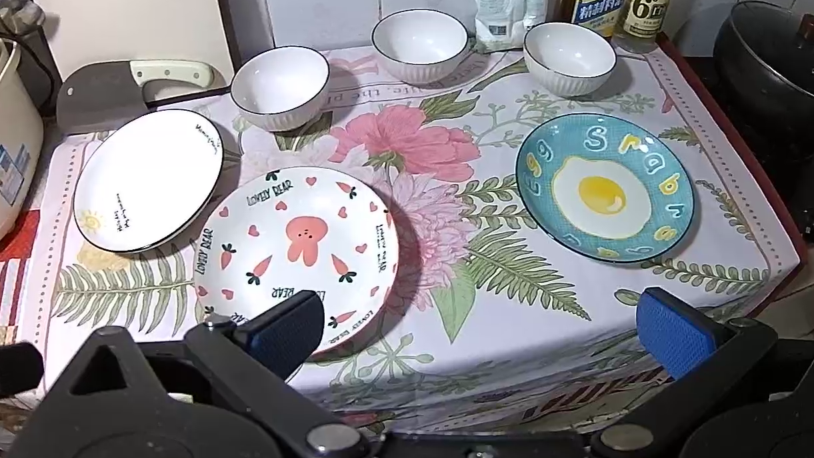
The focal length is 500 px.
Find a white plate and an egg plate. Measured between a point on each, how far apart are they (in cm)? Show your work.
White plate: at (150, 179), depth ≈ 48.9 cm
Egg plate: at (602, 185), depth ≈ 53.6 cm
Difference in the image plane ≈ 51.7 cm
Depth difference = 53.6 - 48.9 = 4.7 cm
Distance = sqrt(difference in the image plane^2 + depth difference^2) = sqrt(51.7^2 + 4.7^2) = 51.9 cm
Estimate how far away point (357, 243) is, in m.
0.46
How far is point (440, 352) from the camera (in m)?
0.41
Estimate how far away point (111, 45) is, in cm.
48.3
